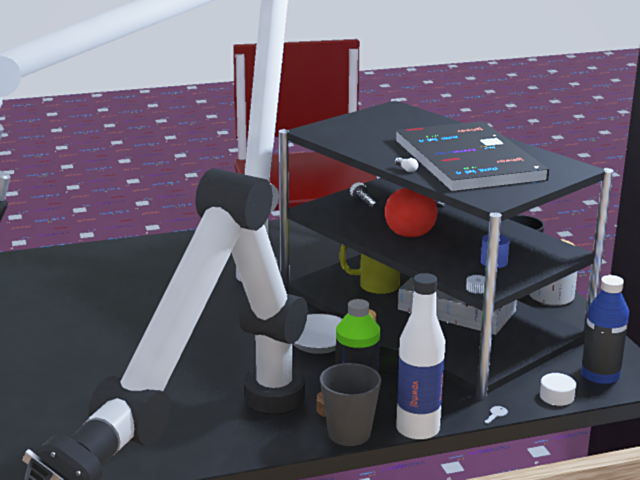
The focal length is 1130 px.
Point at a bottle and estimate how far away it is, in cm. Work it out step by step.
Location: (605, 333)
Endpoints: (599, 382), (612, 276)
Span in pixels = sqrt((612 - 599)^2 + (382 - 276)^2) = 107 px
True span ≈ 16.2 cm
Distance = focal length * true span / span in pixels = 1130 * 16.2 / 107 = 171.1 cm
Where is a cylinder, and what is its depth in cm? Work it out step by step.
Location: (557, 389)
Endpoints: (541, 387), (574, 391)
Span in pixels = sqrt((574 - 541)^2 + (391 - 387)^2) = 33 px
True span ≈ 4.6 cm
Distance = focal length * true span / span in pixels = 1130 * 4.6 / 33 = 157.5 cm
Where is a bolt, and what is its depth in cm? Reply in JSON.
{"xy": [362, 194], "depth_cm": 189.3}
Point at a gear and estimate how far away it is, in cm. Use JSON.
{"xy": [475, 284], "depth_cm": 160.5}
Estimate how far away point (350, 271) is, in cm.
191.5
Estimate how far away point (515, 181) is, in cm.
161.9
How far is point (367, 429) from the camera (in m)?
1.53
